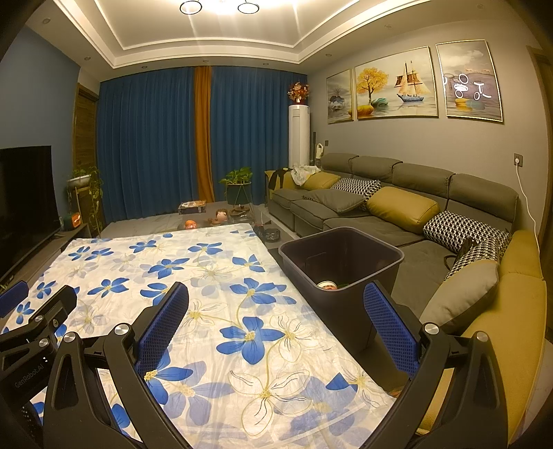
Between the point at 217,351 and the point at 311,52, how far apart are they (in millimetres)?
3488

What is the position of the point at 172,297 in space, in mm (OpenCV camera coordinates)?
(-45, 31, 82)

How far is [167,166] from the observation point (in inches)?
117.20

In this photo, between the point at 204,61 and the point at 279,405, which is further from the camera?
the point at 204,61

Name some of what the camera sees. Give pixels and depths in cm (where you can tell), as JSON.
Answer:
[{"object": "can", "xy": [327, 285]}, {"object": "long grey sofa", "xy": [377, 225], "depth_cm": 155.5}, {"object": "dark bin", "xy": [376, 255], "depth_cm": 49.2}]

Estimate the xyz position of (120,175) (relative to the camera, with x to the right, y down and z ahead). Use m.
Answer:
(-2.464, -0.808, 2.687)

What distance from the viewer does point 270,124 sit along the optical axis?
3349 millimetres

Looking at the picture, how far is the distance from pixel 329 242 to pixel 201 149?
3096mm

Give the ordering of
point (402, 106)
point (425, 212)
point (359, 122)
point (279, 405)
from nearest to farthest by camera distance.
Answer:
point (279, 405), point (425, 212), point (402, 106), point (359, 122)

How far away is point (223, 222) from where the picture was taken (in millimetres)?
1356

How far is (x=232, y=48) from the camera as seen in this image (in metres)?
2.311

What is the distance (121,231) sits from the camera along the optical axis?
2451mm

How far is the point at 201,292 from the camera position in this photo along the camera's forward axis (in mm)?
409

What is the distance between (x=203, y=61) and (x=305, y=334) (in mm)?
3619

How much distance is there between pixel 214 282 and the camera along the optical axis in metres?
0.448

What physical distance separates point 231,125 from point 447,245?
3.277 m

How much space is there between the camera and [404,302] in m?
0.683

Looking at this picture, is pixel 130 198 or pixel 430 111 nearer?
pixel 430 111
